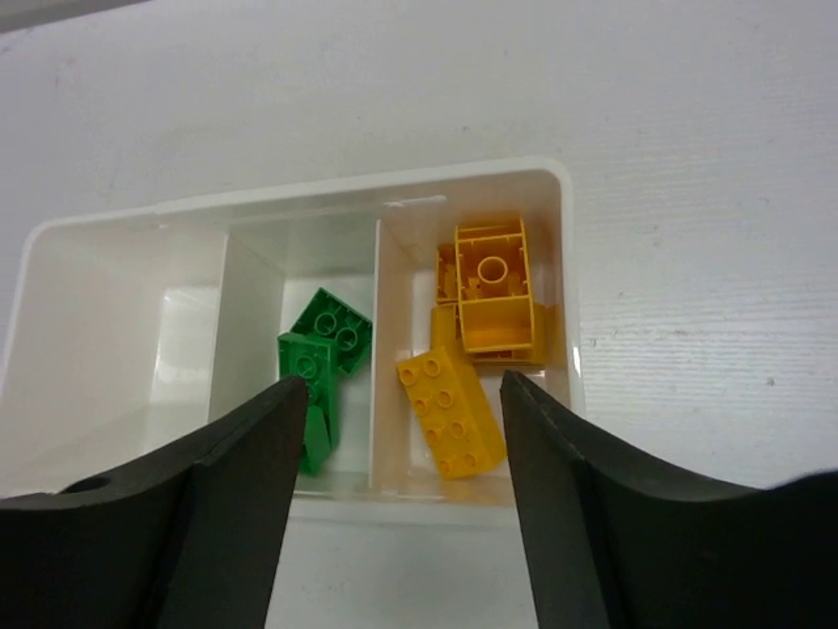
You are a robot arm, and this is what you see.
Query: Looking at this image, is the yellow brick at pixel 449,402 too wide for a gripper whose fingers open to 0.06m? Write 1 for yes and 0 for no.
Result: 0
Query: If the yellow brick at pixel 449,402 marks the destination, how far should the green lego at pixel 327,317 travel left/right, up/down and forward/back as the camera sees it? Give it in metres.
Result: 0.066m right, then 0.040m down, then 0.046m back
